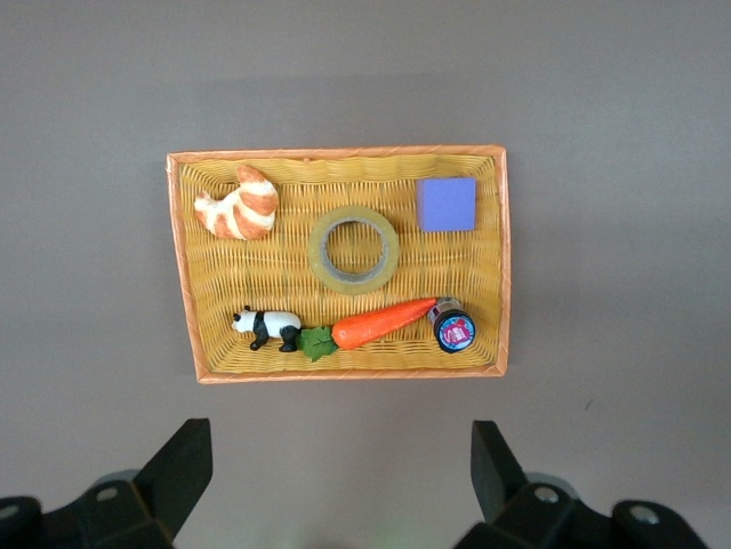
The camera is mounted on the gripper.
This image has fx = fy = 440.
the point at (138, 345) farther than the point at (475, 527) by: 20.9 in
foreground pick, the point at (704, 36) vs the point at (699, 486): the point at (704, 36)
depth to the tray near (274, 357): 23.1 in
